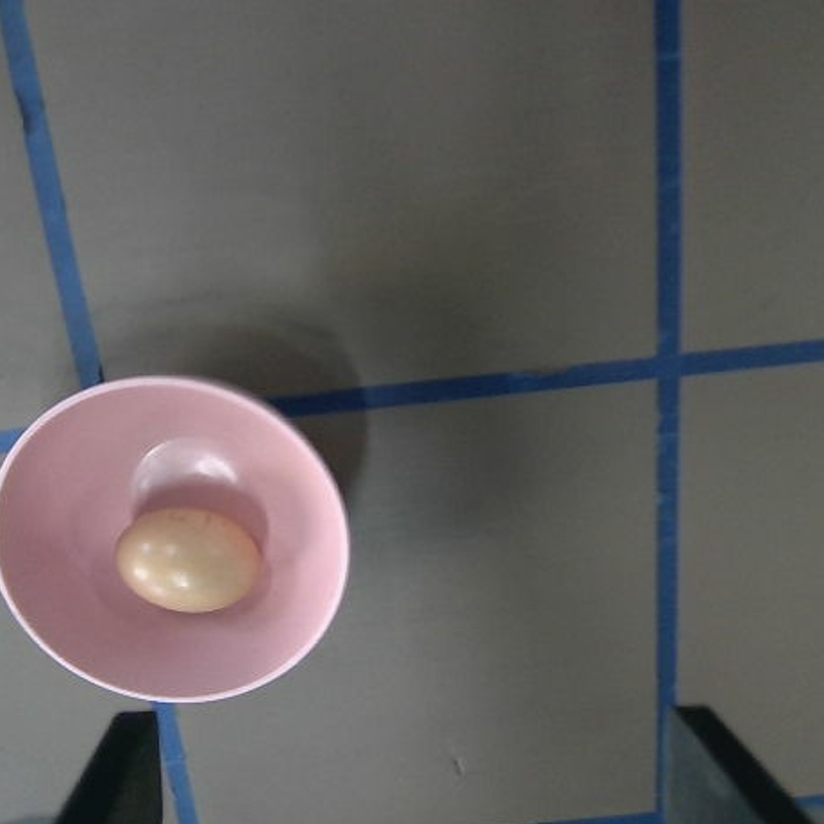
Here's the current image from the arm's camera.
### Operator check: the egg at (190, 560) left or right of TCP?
left

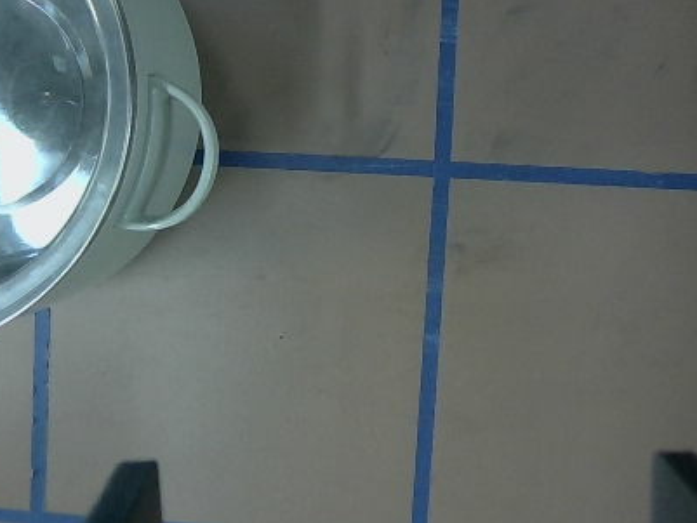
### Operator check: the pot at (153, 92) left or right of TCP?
left

